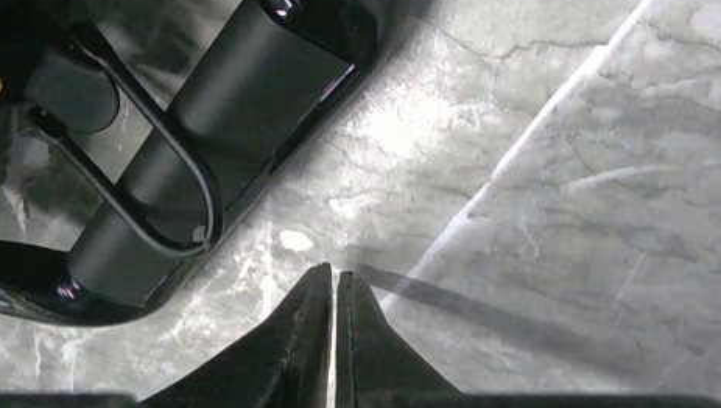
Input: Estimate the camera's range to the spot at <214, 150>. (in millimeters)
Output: 132 mm
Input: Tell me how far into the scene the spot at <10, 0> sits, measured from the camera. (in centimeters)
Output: 12.2 cm
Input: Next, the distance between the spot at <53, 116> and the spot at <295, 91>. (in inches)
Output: 2.2 in
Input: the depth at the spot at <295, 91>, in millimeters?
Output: 124 mm
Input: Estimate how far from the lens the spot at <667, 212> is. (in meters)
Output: 0.127 m
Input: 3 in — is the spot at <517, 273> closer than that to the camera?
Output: No
